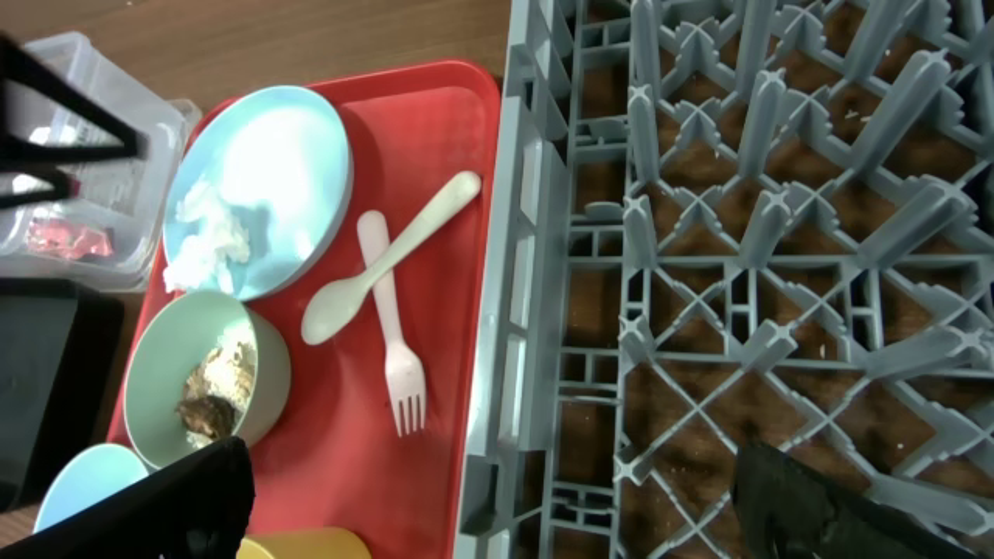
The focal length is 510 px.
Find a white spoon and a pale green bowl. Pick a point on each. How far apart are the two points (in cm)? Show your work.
White spoon: at (336, 302), depth ≈ 32.6 cm
Pale green bowl: at (184, 331), depth ≈ 36.1 cm
Difference in the image plane ≈ 12.3 cm
Depth difference = 36.1 − 32.6 = 3.5 cm
Straight-line distance = √(difference in the image plane² + depth difference²) = √(12.3² + 3.5²) = 12.8 cm
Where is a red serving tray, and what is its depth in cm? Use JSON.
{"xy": [347, 475], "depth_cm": 31.9}
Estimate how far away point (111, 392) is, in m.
0.416
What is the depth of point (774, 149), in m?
0.275
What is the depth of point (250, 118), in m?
0.426
